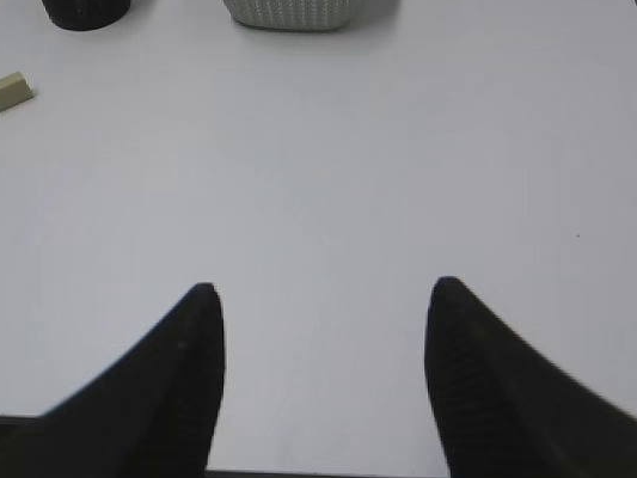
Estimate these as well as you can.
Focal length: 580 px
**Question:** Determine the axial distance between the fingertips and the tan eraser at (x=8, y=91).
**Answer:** 37 centimeters forward.

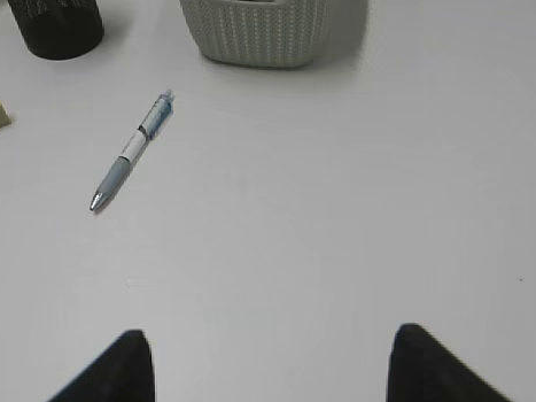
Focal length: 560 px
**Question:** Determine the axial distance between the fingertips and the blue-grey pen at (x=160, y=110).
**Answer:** 41 centimeters forward.

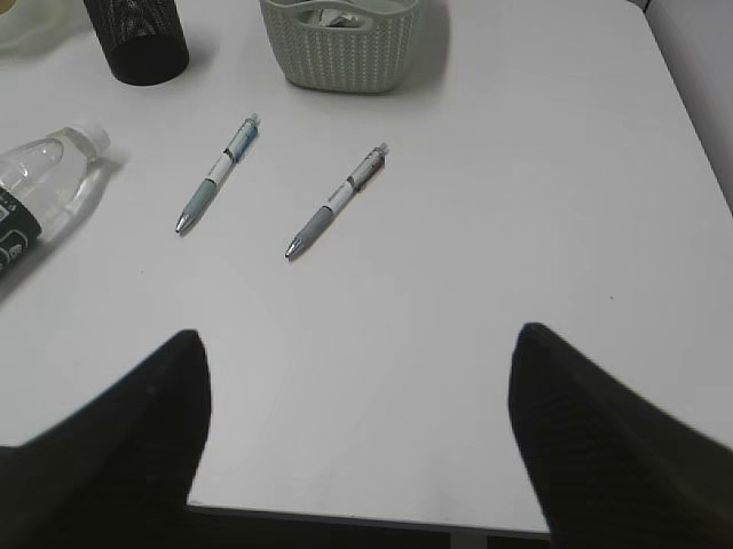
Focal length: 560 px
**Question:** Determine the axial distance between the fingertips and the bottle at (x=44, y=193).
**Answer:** 32 centimeters forward.

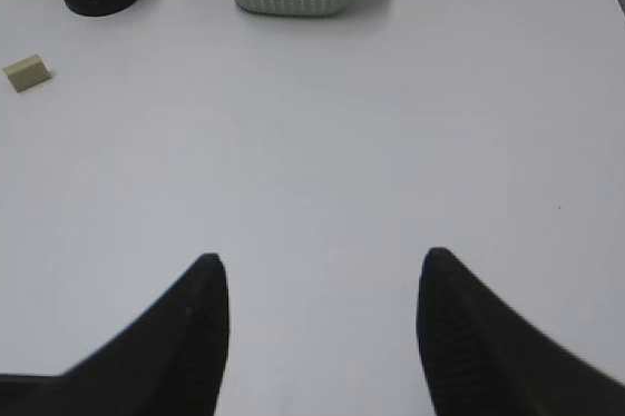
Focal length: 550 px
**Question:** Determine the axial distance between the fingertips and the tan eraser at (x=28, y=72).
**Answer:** 37 centimeters forward.

